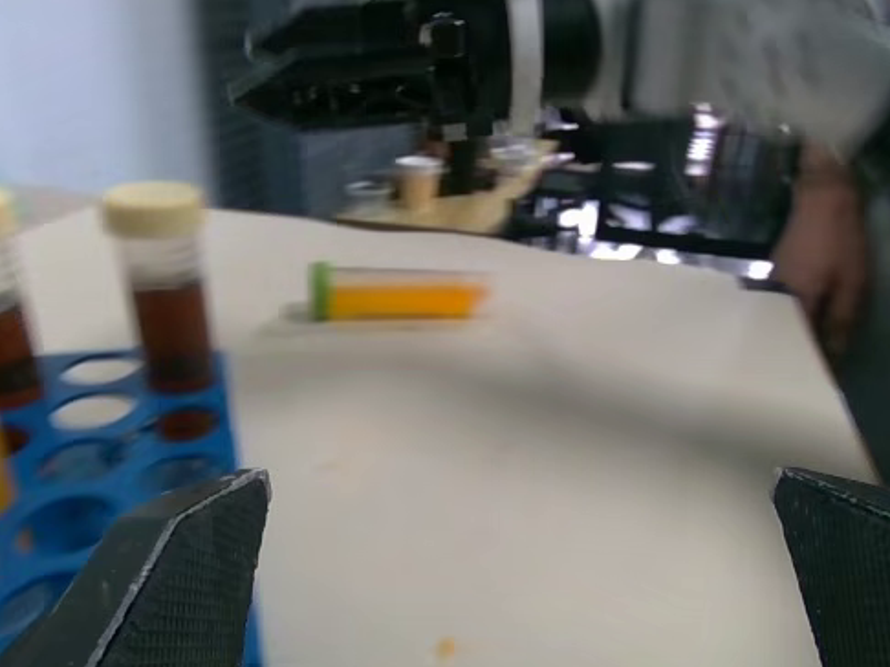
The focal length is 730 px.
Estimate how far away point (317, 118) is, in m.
0.302
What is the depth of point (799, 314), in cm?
54.8
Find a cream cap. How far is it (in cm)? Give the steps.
Location: (147, 209)
Endpoints: (103, 210), (204, 210)
Span in the image = 204 − 103 = 101 px
Physical span ≈ 3.3 cm
Distance = focal length × physical span / span in the image = 730 × 3.3 / 101 = 23.9 cm
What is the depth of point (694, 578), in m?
0.270
